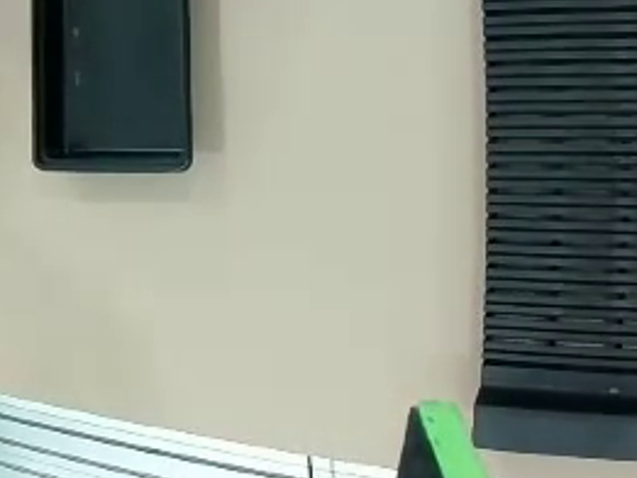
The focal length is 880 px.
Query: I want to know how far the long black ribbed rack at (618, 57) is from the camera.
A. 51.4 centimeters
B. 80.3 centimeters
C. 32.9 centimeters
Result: A
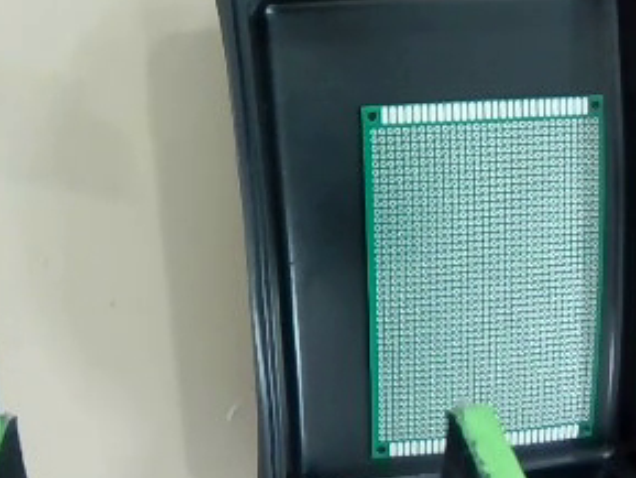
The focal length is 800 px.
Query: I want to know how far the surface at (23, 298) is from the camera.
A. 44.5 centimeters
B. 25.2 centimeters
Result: B
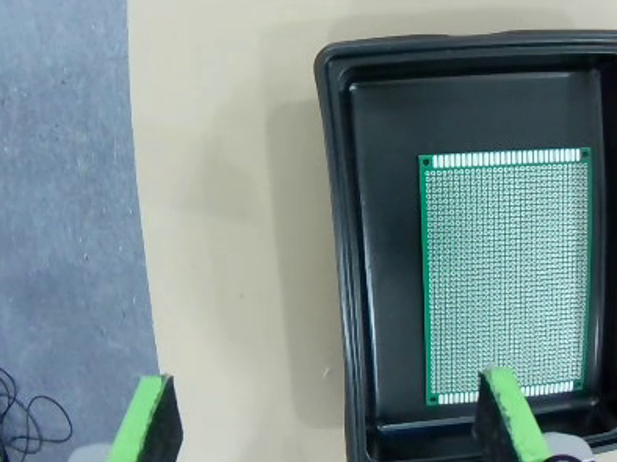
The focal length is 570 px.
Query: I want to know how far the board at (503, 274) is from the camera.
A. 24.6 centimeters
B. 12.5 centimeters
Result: A
